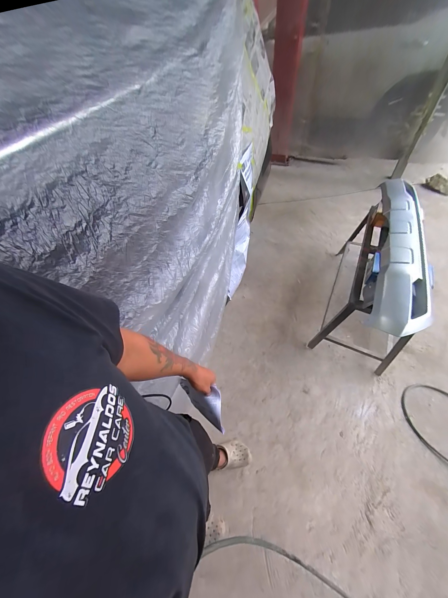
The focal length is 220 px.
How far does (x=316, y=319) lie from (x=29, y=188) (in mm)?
1627

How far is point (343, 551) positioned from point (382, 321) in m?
0.95

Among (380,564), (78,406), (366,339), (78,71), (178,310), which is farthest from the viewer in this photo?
(366,339)

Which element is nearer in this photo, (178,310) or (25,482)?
(25,482)

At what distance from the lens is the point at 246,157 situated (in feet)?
3.26

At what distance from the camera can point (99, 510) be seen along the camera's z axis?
0.16 metres

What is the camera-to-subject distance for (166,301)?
58.4cm

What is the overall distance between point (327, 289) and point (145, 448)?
5.877 feet

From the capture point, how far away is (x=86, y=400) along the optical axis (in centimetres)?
18.0

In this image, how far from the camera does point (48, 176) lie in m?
0.38

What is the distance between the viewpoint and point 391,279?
0.97 meters

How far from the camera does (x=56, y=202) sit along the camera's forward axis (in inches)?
15.30

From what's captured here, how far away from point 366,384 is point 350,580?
81.9 centimetres

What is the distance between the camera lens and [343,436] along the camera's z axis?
114.9 cm

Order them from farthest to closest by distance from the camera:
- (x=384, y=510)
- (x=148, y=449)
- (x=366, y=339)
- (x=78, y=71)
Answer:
(x=366, y=339)
(x=384, y=510)
(x=78, y=71)
(x=148, y=449)

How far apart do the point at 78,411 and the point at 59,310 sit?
0.341ft

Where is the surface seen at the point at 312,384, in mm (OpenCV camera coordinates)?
(517, 503, 1290)

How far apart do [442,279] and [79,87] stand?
243.6 cm

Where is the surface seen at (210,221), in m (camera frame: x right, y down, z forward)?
(-0.047, -0.262, 0.743)

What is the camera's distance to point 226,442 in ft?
3.77

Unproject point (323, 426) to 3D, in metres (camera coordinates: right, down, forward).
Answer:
(0.534, 0.683, 1.180)

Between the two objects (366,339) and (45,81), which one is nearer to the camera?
(45,81)

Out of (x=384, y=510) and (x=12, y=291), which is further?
(x=384, y=510)
